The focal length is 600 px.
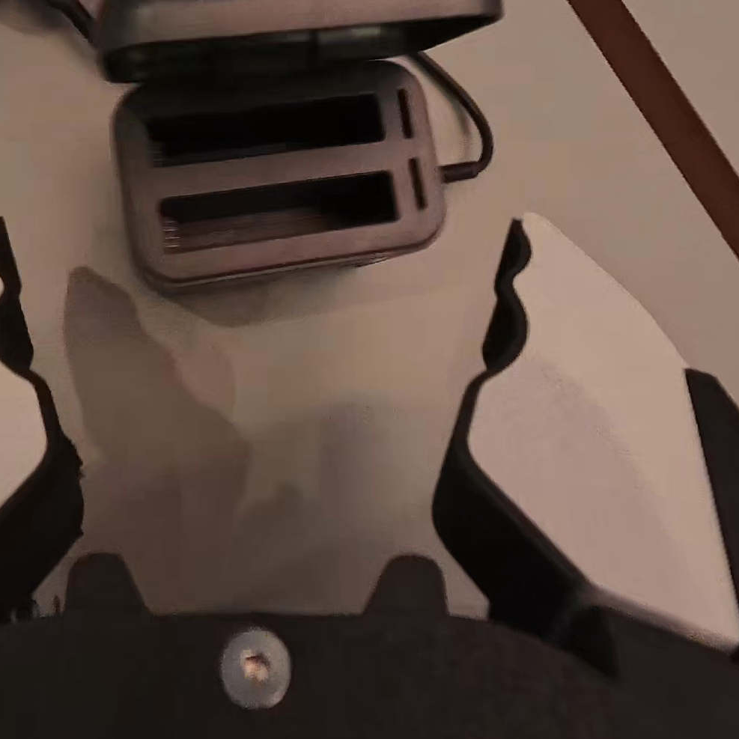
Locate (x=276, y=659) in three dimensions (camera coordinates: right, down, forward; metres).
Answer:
(-0.009, 0.023, 0.057)

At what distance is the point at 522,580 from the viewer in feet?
0.24

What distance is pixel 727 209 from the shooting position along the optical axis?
236 mm

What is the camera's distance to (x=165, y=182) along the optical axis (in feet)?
0.40

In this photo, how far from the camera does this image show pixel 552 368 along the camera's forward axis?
92 mm

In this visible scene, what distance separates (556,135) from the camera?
0.21m

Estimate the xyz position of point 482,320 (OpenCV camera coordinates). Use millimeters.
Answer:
(34, -20, 207)

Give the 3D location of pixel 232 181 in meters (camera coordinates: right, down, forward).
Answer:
(-0.031, -0.043, 0.128)

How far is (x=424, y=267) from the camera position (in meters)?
0.20

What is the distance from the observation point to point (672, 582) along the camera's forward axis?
0.07 m

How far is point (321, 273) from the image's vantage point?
0.19m

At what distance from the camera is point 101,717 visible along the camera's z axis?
50mm
